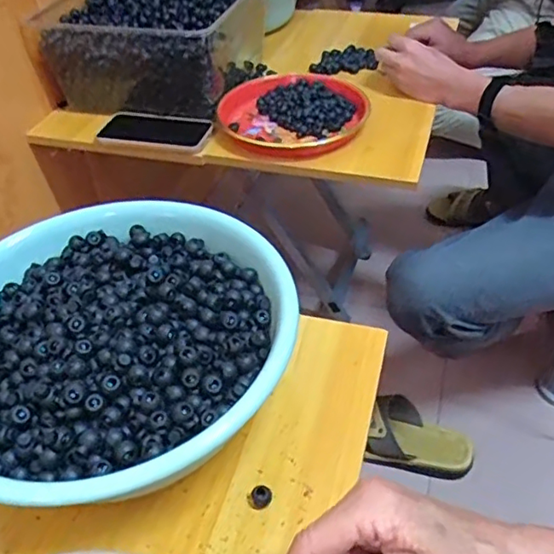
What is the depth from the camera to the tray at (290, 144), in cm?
85.9
